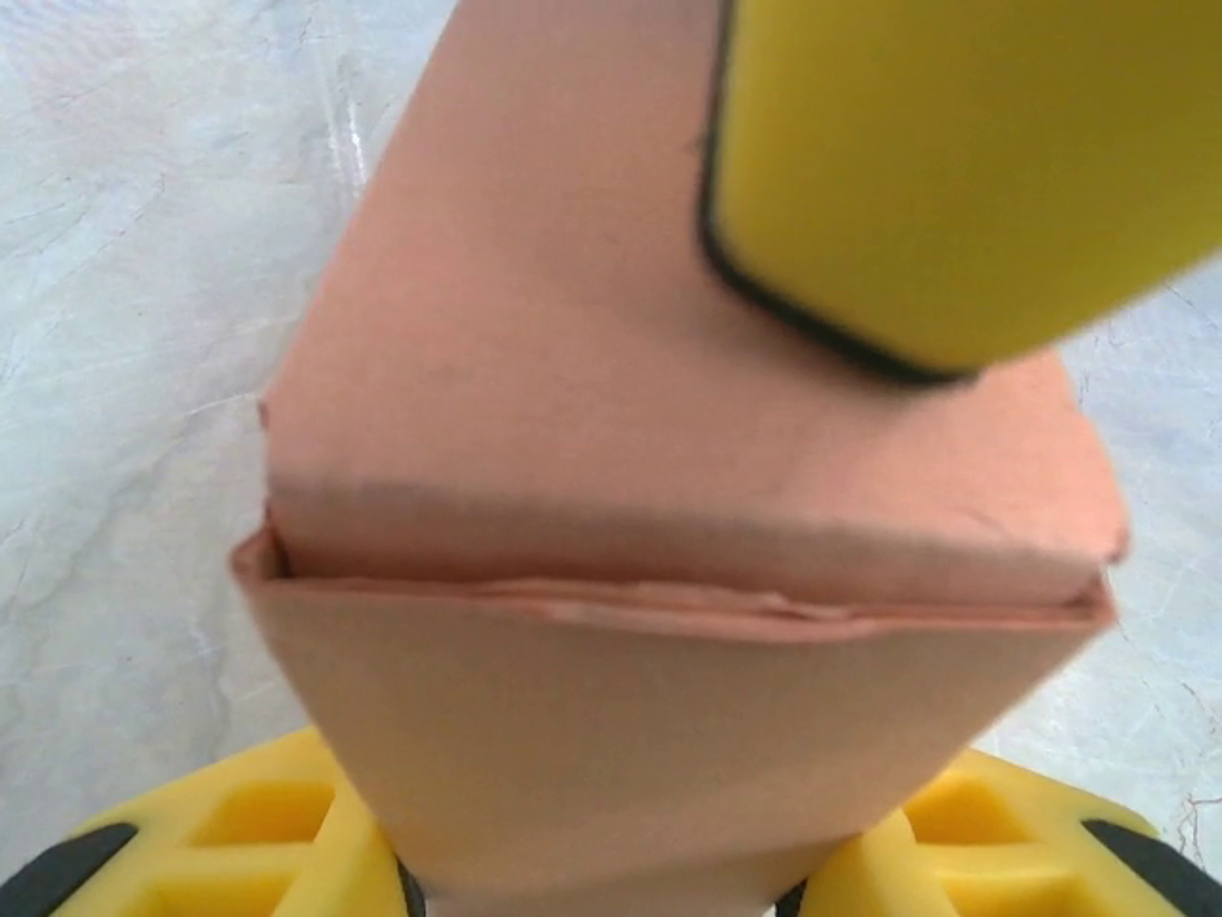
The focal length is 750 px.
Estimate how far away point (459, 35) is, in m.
0.061
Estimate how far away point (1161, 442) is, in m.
0.191
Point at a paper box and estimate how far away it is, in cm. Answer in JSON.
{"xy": [634, 591], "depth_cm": 3.9}
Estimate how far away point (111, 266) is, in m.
0.196
